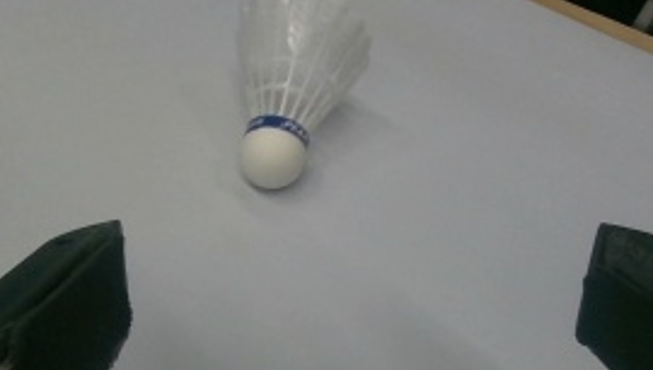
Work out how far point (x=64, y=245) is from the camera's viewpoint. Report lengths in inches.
Estimated at 3.0 in.
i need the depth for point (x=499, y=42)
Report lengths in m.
It's about 0.353 m away.
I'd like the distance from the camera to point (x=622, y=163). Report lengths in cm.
Around 26.9 cm.
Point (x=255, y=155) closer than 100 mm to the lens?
No.
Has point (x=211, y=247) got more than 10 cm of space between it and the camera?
Yes.
